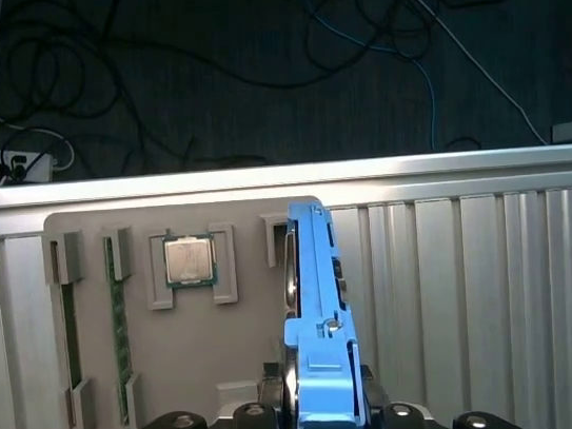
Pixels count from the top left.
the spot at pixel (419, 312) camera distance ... 34.5 cm
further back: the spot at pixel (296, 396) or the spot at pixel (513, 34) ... the spot at pixel (513, 34)
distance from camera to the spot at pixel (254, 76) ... 115.5 cm
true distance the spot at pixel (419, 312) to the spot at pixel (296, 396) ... 25.0 cm
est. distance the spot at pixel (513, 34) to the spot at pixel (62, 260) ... 138.8 cm
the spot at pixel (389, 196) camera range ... 34.0 cm
